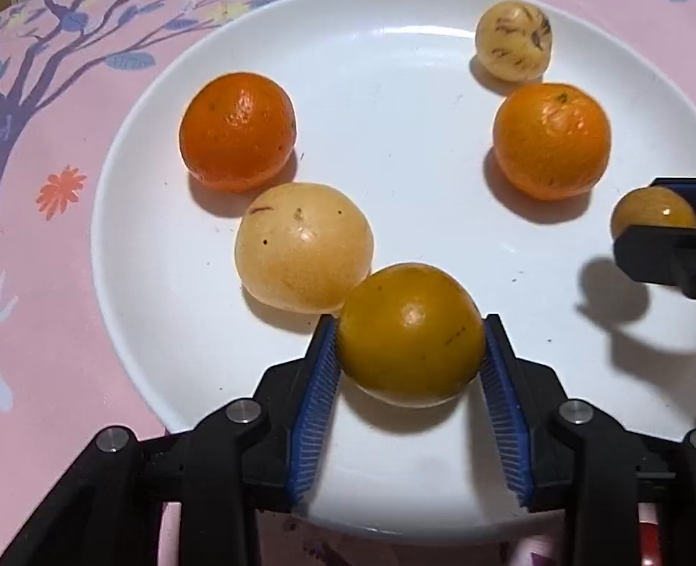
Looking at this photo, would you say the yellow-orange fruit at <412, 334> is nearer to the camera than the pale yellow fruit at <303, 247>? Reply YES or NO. YES
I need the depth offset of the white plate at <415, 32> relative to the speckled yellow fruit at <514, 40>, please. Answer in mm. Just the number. 41
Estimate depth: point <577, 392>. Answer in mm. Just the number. 128
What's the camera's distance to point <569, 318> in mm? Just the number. 141
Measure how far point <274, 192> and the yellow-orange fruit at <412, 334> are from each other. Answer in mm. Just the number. 62
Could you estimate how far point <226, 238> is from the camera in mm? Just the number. 164
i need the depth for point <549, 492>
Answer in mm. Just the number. 65
